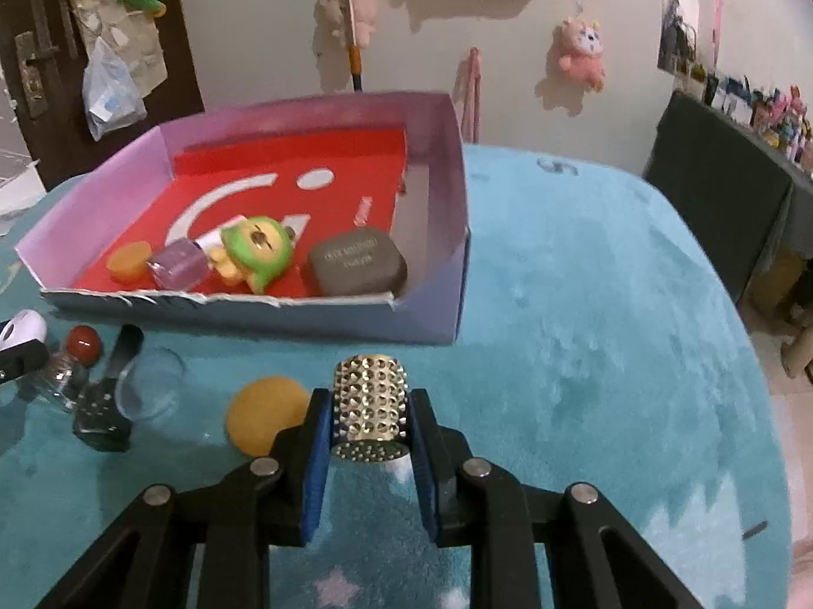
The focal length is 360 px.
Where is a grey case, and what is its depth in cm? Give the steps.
Position in the image: (355, 259)
Edges: (307, 262), (404, 260)
Size in the image = sqrt((404 - 307)**2 + (262 - 260)**2) = 97 px
Actual size ~ 5.3 cm
Distance = focal length * actual size / size in the image = 360 * 5.3 / 97 = 19.7 cm
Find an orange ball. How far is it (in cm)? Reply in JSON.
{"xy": [264, 415], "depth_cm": 13.6}
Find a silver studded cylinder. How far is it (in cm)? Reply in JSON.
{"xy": [370, 406], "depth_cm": 10.8}
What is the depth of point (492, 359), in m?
0.163
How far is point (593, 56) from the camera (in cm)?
73.9
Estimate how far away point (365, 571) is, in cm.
10.5
